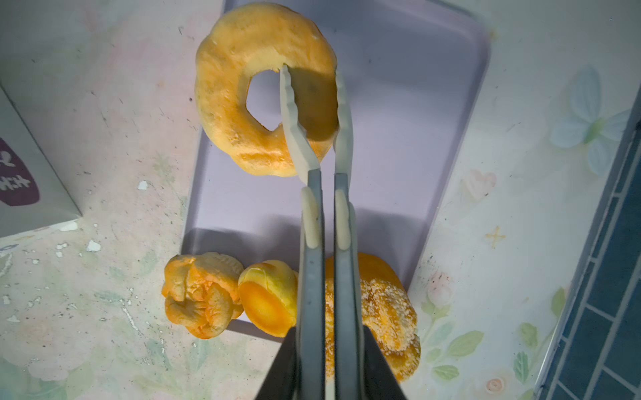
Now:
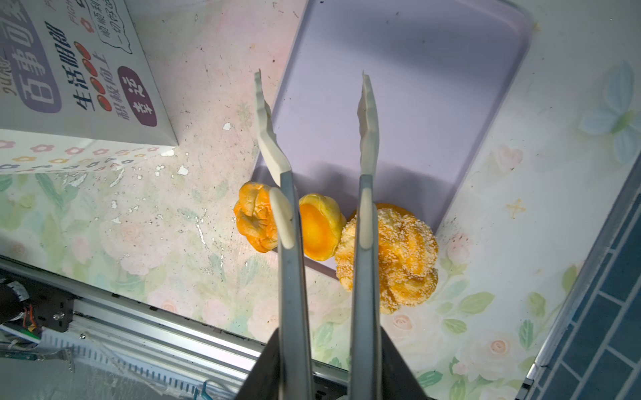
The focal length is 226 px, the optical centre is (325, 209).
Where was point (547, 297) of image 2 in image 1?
[538, 325]
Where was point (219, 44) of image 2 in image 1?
[115, 85]
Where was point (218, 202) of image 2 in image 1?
[146, 277]
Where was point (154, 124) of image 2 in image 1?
[35, 200]
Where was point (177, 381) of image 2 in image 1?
out of view
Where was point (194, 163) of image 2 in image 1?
[106, 235]
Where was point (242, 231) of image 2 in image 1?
[173, 321]
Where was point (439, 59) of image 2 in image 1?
[391, 80]
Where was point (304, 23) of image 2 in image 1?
hidden
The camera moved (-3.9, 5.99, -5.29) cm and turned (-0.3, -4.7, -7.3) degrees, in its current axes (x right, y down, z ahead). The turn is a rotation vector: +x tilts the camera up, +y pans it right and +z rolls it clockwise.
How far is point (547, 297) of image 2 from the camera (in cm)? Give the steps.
Same point in image 1: (538, 325)
Lens distortion: small, but non-square pixels can throw off triangulation
Depth ≈ 33.2 cm
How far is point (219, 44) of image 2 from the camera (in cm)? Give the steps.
Same point in image 1: (115, 85)
Lens distortion: small, but non-square pixels can throw off triangulation
Depth ≈ 30.8 cm
